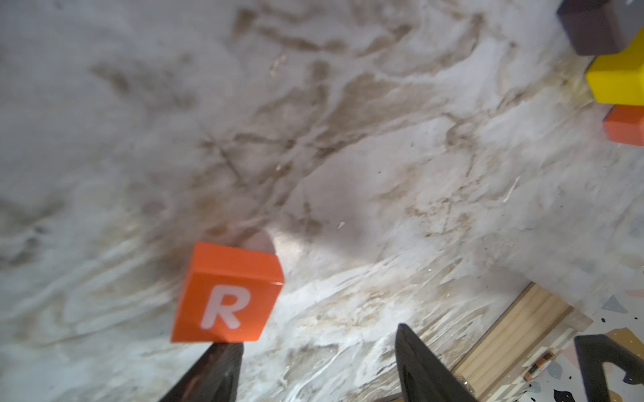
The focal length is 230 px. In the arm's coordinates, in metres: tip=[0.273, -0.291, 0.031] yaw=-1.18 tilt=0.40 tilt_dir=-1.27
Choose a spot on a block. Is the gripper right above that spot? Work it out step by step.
Block: at (233, 282)
Going straight down, the gripper lands at: (304, 303)
Offset right in the picture ≈ -0.027 m
Offset up in the picture ≈ 0.037 m
Picture right, in the arm's axes = (cos(yaw), sin(yaw)) = (cos(-1.18), sin(-1.18)) = (0.381, -0.925)
Picture up, in the arm's axes = (-sin(yaw), cos(yaw)) = (0.925, 0.381)
Move = offset right × picture right + offset up × picture up = -0.027 × (0.381, -0.925) + 0.037 × (0.925, 0.381) = (0.024, 0.039) m
New position = tip + move = (0.273, -0.291) + (0.024, 0.039) = (0.297, -0.252) m
Length of the move = √(0.024² + 0.039²) = 0.046 m
Lined up (within 0.02 m)? 0.046 ≥ 0.02, so no
